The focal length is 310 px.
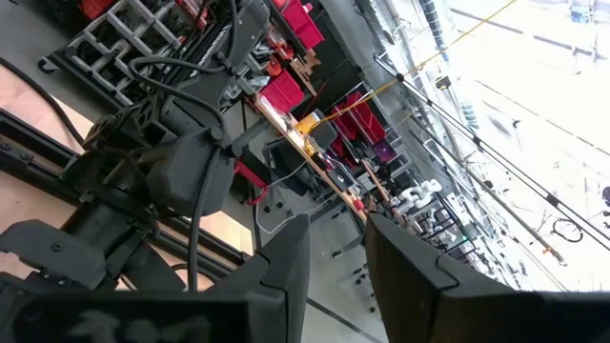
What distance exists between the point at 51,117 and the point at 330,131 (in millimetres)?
2665

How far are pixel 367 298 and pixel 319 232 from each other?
1.026 meters

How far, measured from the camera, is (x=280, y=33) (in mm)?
1875

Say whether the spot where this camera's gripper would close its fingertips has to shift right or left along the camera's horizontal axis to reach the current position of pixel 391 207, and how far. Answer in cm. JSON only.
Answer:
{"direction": "right", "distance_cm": 98.9}

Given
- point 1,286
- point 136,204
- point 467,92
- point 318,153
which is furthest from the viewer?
point 467,92

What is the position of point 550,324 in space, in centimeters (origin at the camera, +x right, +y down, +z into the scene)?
(2.8, 1.8, 3.5)

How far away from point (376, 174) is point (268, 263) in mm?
4580

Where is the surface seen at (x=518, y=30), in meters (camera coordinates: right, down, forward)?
(2.374, -1.600, 3.409)

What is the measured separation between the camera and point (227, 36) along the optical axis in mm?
359

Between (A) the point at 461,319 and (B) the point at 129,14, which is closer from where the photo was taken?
(A) the point at 461,319

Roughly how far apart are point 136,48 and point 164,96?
5.824 feet

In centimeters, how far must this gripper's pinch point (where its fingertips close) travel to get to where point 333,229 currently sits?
444.8

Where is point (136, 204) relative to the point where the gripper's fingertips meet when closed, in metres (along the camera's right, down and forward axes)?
(-0.155, 0.008, 0.153)

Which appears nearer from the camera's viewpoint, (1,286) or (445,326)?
(445,326)

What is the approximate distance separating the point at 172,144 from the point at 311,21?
189.6 cm

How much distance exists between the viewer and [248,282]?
2.37 inches

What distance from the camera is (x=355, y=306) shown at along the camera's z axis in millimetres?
3411

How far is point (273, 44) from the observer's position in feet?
6.177

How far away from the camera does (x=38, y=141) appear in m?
0.402

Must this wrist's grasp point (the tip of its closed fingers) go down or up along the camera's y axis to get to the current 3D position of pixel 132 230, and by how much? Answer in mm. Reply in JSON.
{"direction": "down", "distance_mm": 30}

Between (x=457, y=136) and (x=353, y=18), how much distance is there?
2451 millimetres

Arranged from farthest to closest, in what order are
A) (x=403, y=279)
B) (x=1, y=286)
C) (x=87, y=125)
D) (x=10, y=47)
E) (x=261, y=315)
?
(x=10, y=47), (x=87, y=125), (x=1, y=286), (x=403, y=279), (x=261, y=315)

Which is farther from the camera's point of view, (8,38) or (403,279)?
(8,38)

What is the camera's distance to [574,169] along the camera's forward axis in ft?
11.466

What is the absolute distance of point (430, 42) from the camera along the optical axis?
4.498 m

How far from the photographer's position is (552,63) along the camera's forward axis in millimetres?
3183

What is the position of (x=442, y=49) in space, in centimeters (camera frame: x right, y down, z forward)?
(196.4, -178.9, 441.6)
